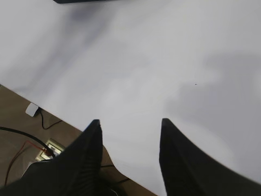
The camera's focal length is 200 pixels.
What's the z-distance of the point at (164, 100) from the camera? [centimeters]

approx. 36.7cm

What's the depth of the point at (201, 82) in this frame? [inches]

approx. 14.8in

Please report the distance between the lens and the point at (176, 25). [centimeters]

approx. 44.1cm

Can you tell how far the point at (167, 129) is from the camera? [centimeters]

approx. 10.1cm

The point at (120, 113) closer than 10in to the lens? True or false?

false

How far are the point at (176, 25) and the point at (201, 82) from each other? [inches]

approx. 5.8in

